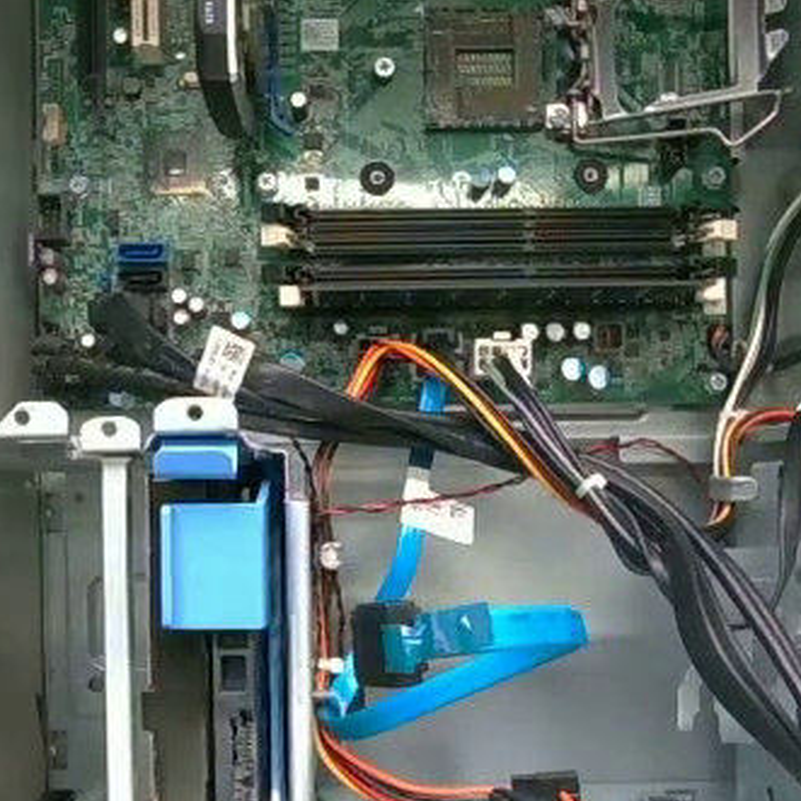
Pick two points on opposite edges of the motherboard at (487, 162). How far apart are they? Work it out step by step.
True size ≈ 24.3 cm
Opposite edges: (37, 162), (732, 162)
Size in pixels = 732 − 37 = 695 px
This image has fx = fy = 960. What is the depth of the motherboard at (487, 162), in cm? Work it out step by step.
Distance = focal length × true size / size in pixels = 960 × 24.3 / 695 = 33.6 cm
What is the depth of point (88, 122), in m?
0.336
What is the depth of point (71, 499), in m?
0.354
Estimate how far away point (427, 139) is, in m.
0.336
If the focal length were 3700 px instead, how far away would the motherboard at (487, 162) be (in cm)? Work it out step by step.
Distance = focal length × true size / size in pixels = 3700 × 24.3 / 695 = 129.4 cm
